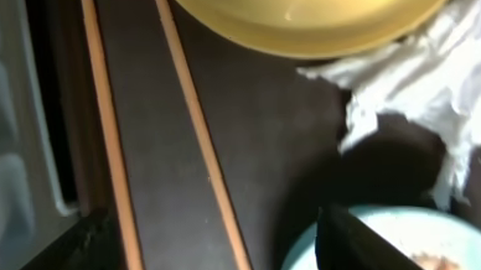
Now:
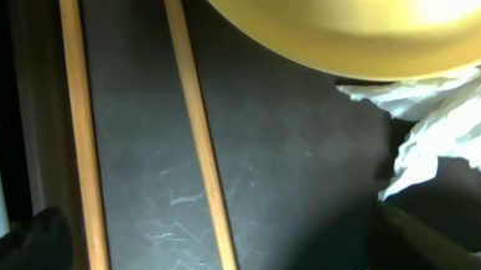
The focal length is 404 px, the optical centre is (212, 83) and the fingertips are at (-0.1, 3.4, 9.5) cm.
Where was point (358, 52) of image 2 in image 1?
[308, 38]
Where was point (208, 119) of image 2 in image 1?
[203, 108]
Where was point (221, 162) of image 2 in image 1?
[215, 141]
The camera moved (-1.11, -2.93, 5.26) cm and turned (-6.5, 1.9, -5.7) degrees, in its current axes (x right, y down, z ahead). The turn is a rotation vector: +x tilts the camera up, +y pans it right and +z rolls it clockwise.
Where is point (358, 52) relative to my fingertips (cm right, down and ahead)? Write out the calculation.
Same point in image 1: (308, 38)
Lens distortion: small
Corrected for the turn = (308, 38) rotated by (6.5, -1.9, 5.7) degrees = (302, 1)
Disparity in x = 302 - 358 = -56 px
Pixels from centre = 302 - 212 = 90 px
Depth = (focal length * move right - pixels from centre * move ahead) / disparity = (404 * (-1.11) - 90 * 5.26) / (-56) = (-448.44 - 473.4) / (-56) = -921.84 / (-56) = 16.5 cm
Right of the camera = (x - centre x) * depth / focal length = (358 - 212) * 16.5 / 404 = 6.0 cm
Down from the camera = (y - centre y) * depth / focal length = (52 - 83) * 16.5 / 404 = -1.3 cm
From the fingertips = (right, down, depth) - fingertips = (6.0, -1.3, 16.5) - (-0.1, 3.4, 9.5) = (6.1, -4.7, 7.0) cm
Between the fingers? no
